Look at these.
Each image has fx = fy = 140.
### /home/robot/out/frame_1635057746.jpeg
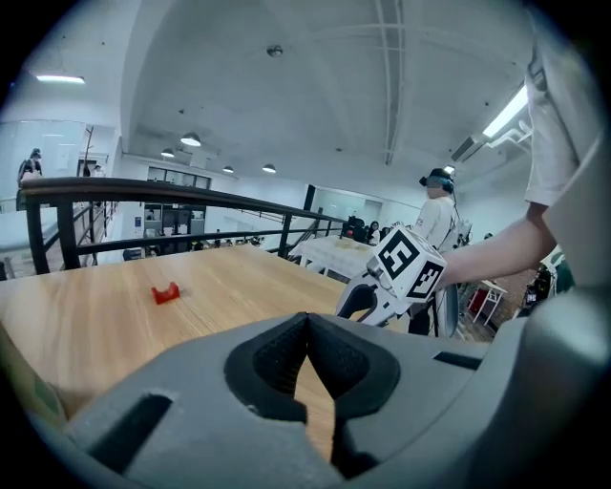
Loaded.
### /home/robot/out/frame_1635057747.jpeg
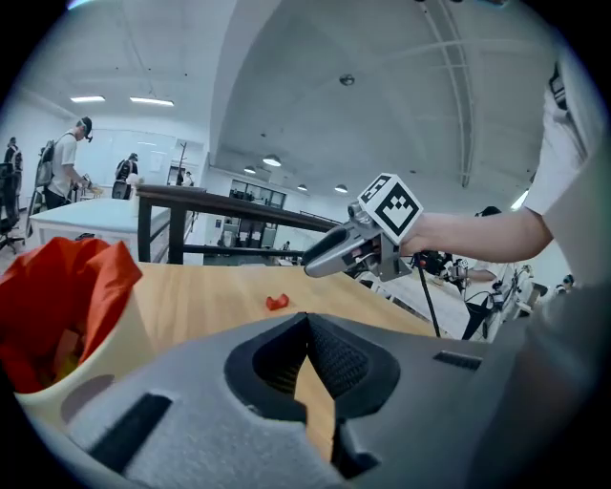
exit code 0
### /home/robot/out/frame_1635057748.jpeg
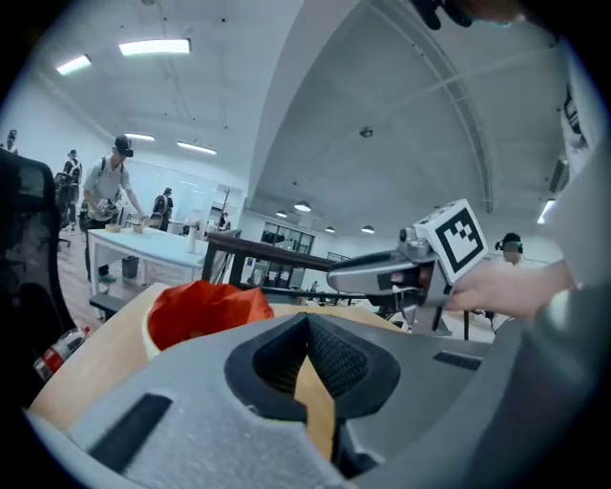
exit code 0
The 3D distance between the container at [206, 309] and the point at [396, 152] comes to 371 cm.
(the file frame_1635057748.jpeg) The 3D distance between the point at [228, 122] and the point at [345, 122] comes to 285 cm.
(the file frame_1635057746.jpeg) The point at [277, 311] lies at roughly 34 cm from the camera.
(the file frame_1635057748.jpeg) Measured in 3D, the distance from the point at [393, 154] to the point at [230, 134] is 414 cm.
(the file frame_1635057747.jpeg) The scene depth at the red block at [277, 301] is 40 cm.
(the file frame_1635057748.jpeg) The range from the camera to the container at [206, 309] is 20 cm.
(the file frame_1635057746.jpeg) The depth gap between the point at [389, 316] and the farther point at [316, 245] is 107 cm.
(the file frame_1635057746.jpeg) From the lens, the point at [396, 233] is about 18 cm away.
